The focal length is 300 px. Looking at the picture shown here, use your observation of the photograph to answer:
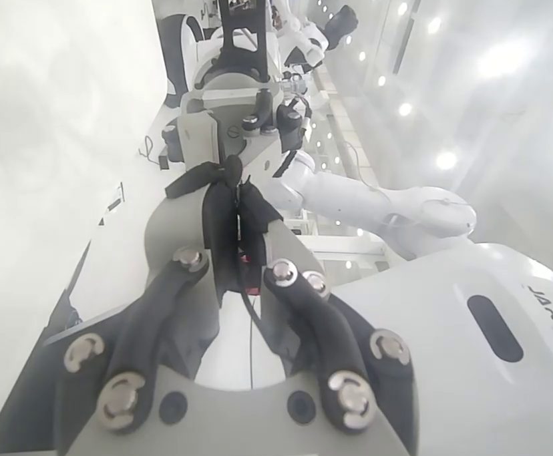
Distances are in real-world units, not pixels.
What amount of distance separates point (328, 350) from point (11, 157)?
316 millimetres

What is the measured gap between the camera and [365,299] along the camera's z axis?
1.408 ft

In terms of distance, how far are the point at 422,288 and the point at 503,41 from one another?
16.411ft

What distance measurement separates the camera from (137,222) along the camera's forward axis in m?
2.034

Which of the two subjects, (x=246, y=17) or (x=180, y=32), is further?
(x=180, y=32)

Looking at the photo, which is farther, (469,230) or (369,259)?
(369,259)

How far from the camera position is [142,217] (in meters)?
2.111

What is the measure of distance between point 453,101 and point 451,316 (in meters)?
5.311

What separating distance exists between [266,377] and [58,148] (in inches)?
13.72

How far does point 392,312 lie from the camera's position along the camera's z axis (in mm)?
403

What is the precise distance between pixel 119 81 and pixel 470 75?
5266 millimetres

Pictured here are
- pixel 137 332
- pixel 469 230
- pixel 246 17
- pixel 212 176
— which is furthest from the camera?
pixel 469 230

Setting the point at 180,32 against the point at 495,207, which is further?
the point at 495,207

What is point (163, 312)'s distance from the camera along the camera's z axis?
7.6cm

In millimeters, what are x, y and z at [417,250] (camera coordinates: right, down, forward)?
(236, 32, 550)

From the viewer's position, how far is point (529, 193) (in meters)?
4.014

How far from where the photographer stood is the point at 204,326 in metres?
0.095

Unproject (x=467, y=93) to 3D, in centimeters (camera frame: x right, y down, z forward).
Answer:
(269.8, -197.6, 439.9)

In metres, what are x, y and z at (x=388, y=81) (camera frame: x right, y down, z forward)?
(2.100, -2.854, 5.695)

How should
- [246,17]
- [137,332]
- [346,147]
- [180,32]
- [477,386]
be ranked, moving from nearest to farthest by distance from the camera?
[137,332] → [246,17] → [477,386] → [180,32] → [346,147]

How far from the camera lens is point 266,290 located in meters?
0.087

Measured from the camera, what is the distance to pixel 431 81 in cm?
489.7

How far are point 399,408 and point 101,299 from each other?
191.5 cm
